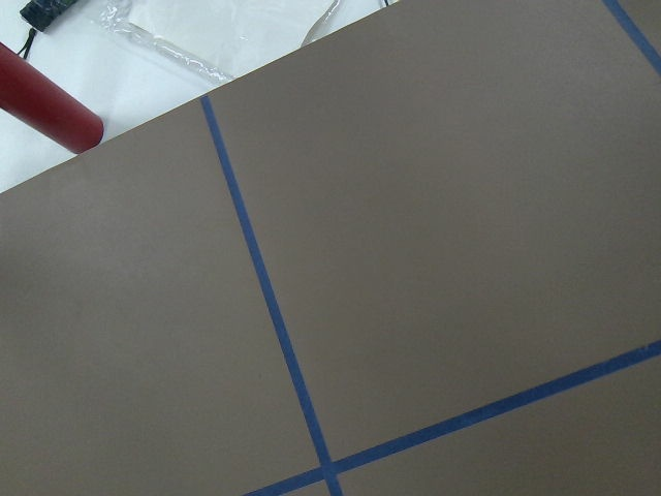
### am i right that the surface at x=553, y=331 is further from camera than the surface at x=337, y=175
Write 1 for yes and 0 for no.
0

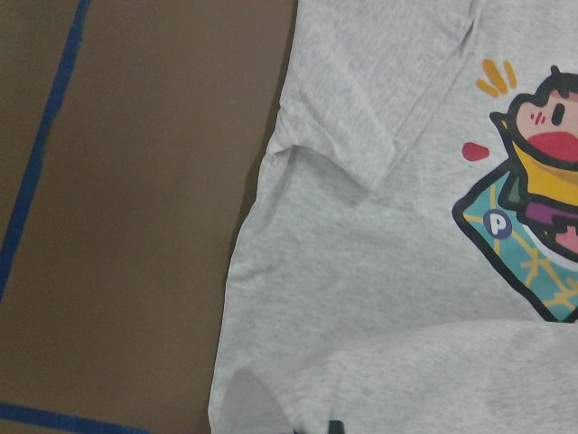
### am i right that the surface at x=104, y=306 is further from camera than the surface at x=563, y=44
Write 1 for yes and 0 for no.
0

